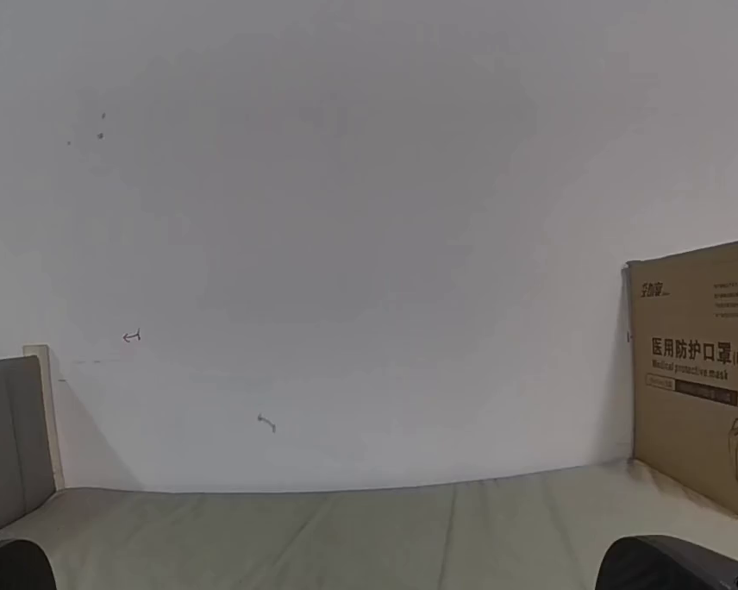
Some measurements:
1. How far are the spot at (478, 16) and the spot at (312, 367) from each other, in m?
roughly 1.048 metres
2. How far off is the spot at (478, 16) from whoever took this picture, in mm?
1209 millimetres, roughly.
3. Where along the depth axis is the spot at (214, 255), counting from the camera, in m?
About 1.164 metres.
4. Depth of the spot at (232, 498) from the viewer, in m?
I'd say 1.063 metres.
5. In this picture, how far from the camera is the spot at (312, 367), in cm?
Roughly 115.8 centimetres.
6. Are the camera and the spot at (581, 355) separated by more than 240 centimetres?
Nope
